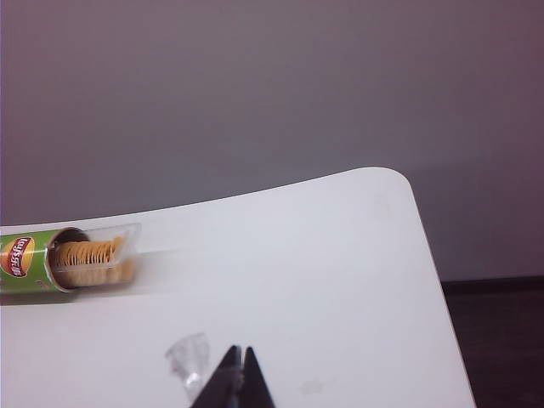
**distance camera pixel [72, 135]
Report lengths in inches.**
Pixel [72, 135] lies at roughly 33.0 inches from the camera.

**Which one's further back, pixel [135, 52] or pixel [138, 380]?**
When pixel [135, 52] and pixel [138, 380] are compared by camera distance, the farther is pixel [135, 52].

**Given pixel [7, 336] and pixel [290, 79], return the one closer to the camera.**
When pixel [7, 336] and pixel [290, 79] are compared by distance to the camera, the closer is pixel [7, 336].

**Which one is closer to the lens, pixel [245, 336] or pixel [464, 184], in this image?**
Of pixel [245, 336] and pixel [464, 184], the lower depth value goes to pixel [245, 336].

